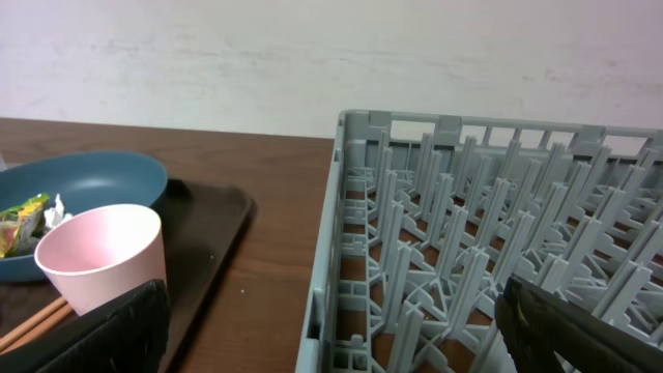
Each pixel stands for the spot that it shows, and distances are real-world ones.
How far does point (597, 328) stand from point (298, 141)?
21.79 inches

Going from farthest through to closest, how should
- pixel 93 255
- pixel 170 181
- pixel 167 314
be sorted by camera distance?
pixel 170 181 → pixel 93 255 → pixel 167 314

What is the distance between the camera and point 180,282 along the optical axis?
31.0 centimetres

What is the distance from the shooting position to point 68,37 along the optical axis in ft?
1.822

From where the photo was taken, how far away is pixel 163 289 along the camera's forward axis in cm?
9.3

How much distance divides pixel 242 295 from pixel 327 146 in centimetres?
33.3

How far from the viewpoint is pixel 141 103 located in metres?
0.601

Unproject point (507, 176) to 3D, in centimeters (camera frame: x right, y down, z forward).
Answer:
(22.9, -1.1, 43.0)

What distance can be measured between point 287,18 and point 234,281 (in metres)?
0.400

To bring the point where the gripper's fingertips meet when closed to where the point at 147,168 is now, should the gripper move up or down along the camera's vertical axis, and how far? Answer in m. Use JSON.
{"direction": "up", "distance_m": 0.055}

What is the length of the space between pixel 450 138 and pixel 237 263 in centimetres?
31.4

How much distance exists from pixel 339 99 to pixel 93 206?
1.258 ft

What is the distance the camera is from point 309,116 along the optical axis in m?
0.588

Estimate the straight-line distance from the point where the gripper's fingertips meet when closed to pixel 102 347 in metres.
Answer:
0.053

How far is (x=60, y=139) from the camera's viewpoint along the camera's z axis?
0.567 m

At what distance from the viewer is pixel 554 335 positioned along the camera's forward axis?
73 mm

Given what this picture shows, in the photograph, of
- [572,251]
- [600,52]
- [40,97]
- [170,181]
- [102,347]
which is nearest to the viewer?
[102,347]

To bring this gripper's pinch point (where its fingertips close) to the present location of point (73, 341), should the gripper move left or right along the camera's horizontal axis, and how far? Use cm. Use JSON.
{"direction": "left", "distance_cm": 4.7}

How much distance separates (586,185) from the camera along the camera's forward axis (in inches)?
17.53

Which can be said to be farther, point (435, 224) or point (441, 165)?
point (441, 165)

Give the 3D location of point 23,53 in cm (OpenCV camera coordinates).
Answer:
(-52.5, -22.7, 57.4)

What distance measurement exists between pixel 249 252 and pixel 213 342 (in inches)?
4.13

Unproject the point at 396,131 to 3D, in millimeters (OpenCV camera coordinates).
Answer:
(102, -82, 509)

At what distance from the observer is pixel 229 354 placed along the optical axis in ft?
0.834

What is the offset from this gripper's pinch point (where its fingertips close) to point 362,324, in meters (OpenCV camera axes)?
(0.027, 0.078, 0.177)

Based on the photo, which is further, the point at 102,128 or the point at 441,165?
the point at 102,128

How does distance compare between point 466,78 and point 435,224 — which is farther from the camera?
point 466,78
